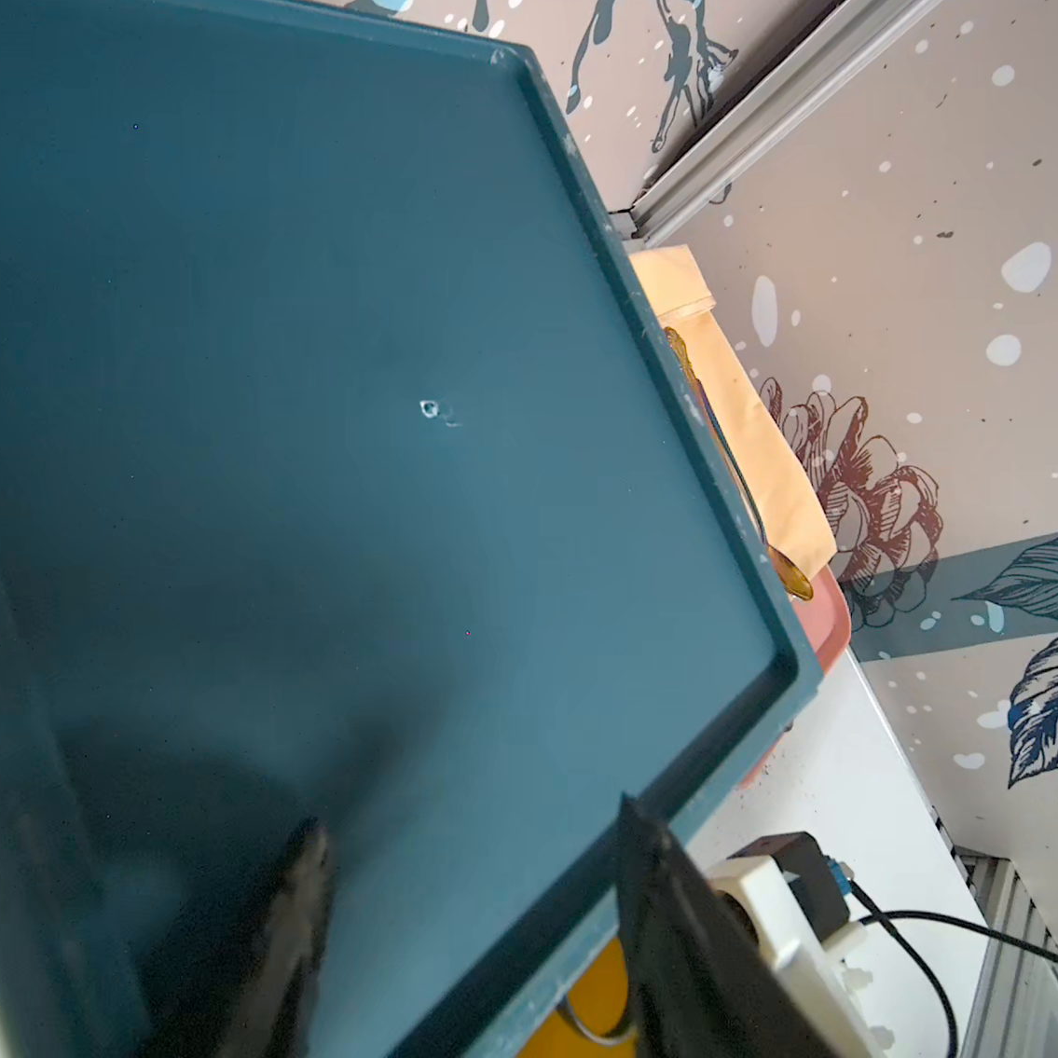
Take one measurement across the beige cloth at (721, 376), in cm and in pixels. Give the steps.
True size ~ 32.1 cm
Edge pixels: (659, 249), (818, 573)
Size in pixels = sqrt((818 - 659)**2 + (573 - 249)**2) = 361 px
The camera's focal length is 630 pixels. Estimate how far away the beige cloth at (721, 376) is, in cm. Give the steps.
Depth = focal length * true size / size in pixels = 630 * 32.1 / 361 = 56.0 cm
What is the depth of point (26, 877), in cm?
7.7
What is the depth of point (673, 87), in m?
0.55
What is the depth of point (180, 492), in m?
0.10
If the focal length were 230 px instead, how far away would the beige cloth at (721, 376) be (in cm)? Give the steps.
Depth = focal length * true size / size in pixels = 230 * 32.1 / 361 = 20.5 cm
